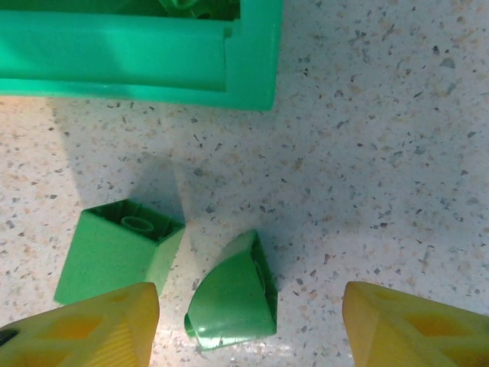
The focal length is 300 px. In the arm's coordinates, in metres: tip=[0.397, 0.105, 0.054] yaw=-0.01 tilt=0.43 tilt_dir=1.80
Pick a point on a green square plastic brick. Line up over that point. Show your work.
Green square plastic brick: at (114, 256)
Going straight down, the gripper lands at: (253, 285)
Gap right in the image ≈ -0.050 m
Gap up in the image ≈ 0.008 m
Image right, in the arm's axes = (cos(yaw), sin(yaw)) = (cos(-0.01), sin(-0.01)) = (1.000, -0.010)
Image up, in the arm's axes = (-sin(yaw), cos(yaw)) = (0.010, 1.000)
Move = gap right · image right + gap up · image up = -0.050 · (1.000, -0.010) + 0.008 · (0.010, 1.000) = (-0.050, 0.009) m
Target = tip + move = (0.397, 0.105) + (-0.050, 0.009) = (0.347, 0.114) m
Length of the move = √((-0.050)² + 0.009²) = 0.051 m
Lined up before the move (within 0.02 m)? 0.051 ≥ 0.02, so no
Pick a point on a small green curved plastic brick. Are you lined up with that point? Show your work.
Small green curved plastic brick: at (234, 299)
Going straight down, the gripper lands at: (253, 285)
Gap right in the image ≈ -0.007 m
Gap up in the image ≈ -0.005 m
Image right, in the arm's axes = (cos(yaw), sin(yaw)) = (cos(-0.01), sin(-0.01)) = (1.000, -0.010)
Image up, in the arm's axes = (-sin(yaw), cos(yaw)) = (0.010, 1.000)
Move = gap right · image right + gap up · image up = -0.007 · (1.000, -0.010) + (-0.005) · (0.010, 1.000) = (-0.007, -0.005) m
Target = tip + move = (0.397, 0.105) + (-0.007, -0.005) = (0.390, 0.100) m
Length of the move = √((-0.007)² + (-0.005)²) = 0.009 m
Lined up (within 0.02 m)? 0.009 < 0.02, so yes
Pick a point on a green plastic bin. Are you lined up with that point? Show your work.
Green plastic bin: at (137, 53)
Going straight down, the gripper lands at: (253, 285)
Gap right in the image ≈ -0.034 m
Gap up in the image ≈ 0.076 m
Image right, in the arm's axes = (cos(yaw), sin(yaw)) = (cos(-0.01), sin(-0.01)) = (1.000, -0.010)
Image up, in the arm's axes = (-sin(yaw), cos(yaw)) = (0.010, 1.000)
Move = gap right · image right + gap up · image up = -0.034 · (1.000, -0.010) + 0.076 · (0.010, 1.000) = (-0.033, 0.076) m
Target = tip + move = (0.397, 0.105) + (-0.033, 0.076) = (0.364, 0.181) m
Length of the move = √((-0.033)² + 0.076²) = 0.083 m
Lined up (within 0.02 m)? 0.083 ≥ 0.02, so no
